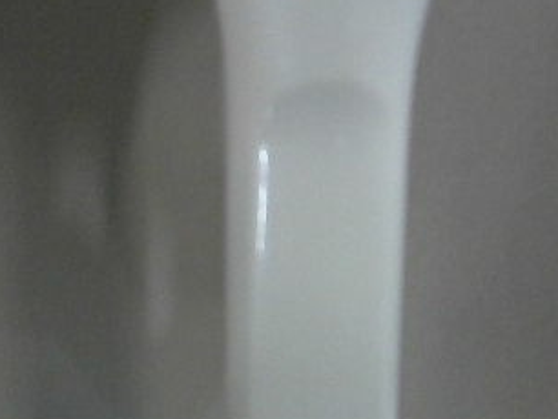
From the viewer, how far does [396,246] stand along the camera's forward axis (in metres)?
0.10

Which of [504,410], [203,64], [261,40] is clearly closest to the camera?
[261,40]

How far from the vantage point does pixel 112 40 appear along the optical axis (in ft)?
0.54

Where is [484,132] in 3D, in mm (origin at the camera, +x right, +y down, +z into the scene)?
(45, -17, 189)

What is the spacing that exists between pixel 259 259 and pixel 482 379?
0.13m

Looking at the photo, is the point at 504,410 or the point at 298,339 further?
the point at 504,410

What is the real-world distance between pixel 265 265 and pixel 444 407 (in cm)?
12.6

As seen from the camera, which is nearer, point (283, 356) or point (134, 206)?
point (283, 356)

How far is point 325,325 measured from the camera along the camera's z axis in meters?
0.10

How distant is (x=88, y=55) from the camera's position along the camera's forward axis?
16.4cm

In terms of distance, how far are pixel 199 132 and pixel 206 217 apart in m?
0.02

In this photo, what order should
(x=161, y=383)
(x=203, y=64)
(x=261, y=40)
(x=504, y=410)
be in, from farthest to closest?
(x=504, y=410)
(x=161, y=383)
(x=203, y=64)
(x=261, y=40)

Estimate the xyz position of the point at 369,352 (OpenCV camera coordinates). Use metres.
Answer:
(0.011, 0.017, 0.105)

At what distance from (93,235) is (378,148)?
95mm

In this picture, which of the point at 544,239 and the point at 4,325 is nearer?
the point at 4,325

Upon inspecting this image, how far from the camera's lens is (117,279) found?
0.18 m

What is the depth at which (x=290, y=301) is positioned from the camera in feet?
0.33

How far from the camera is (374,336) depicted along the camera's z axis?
0.10 m

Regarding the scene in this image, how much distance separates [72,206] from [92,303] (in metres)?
0.02

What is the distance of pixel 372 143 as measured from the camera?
9.7 centimetres

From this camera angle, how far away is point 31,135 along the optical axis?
0.17 meters

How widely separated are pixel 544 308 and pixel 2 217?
0.13m

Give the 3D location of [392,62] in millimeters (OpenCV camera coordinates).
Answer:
(13, -17, 96)
